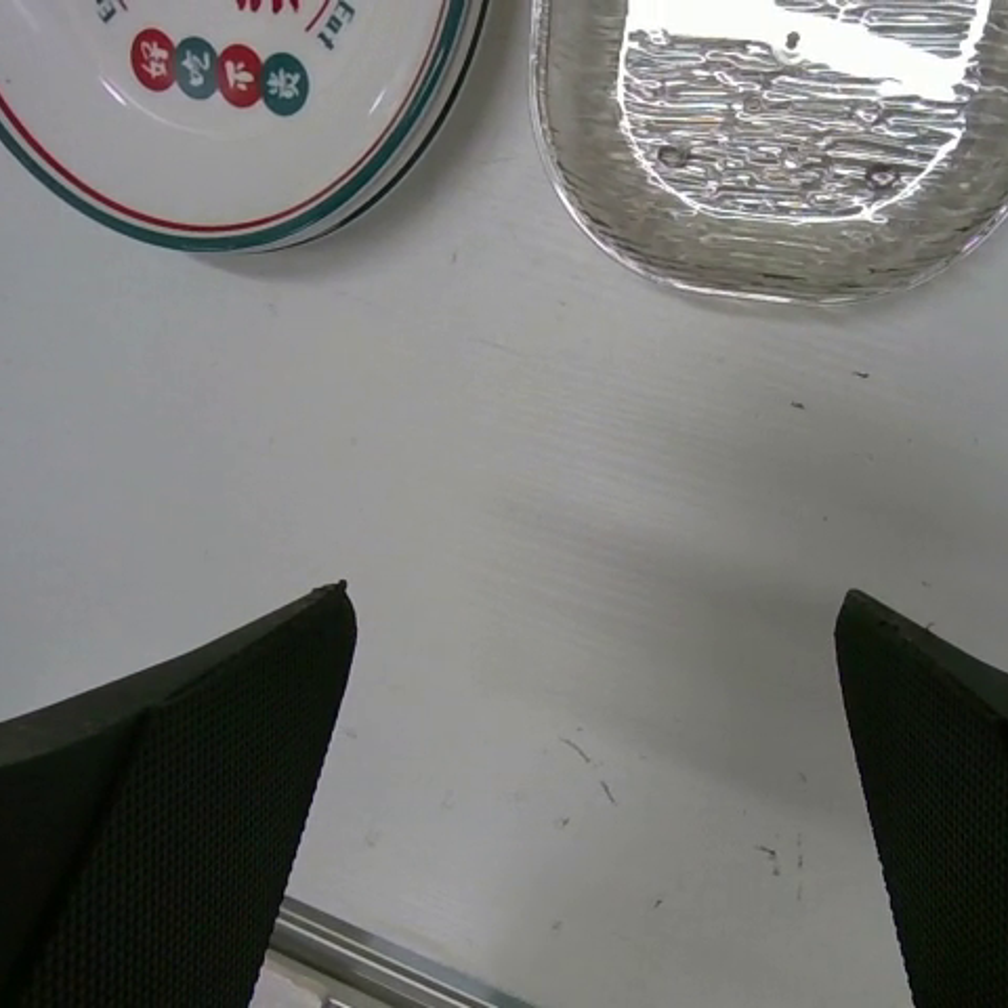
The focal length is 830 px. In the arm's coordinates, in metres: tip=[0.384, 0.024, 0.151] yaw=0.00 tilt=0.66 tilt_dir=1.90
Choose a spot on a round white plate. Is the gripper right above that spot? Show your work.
Round white plate: at (202, 124)
Spot straight below the gripper: (710, 458)
Error right in the image ~ -0.171 m
Error up in the image ~ 0.108 m
Image right, in the arm's axes = (cos(yaw), sin(yaw)) = (cos(0.00), sin(0.00)) = (1.000, 0.000)
Image up, in the arm's axes = (-sin(yaw), cos(yaw)) = (0.000, 1.000)
Move = error right * image right + error up * image up = -0.171 * (1.000, 0.000) + 0.108 * (0.000, 1.000) = (-0.171, 0.108) m
New position = tip + move = (0.384, 0.024) + (-0.171, 0.108) = (0.213, 0.132) m
Distance to move = sqrt((-0.171)**2 + 0.108**2) = 0.202 m
Lined up (within 0.02 m)? 0.202 >= 0.02, so no
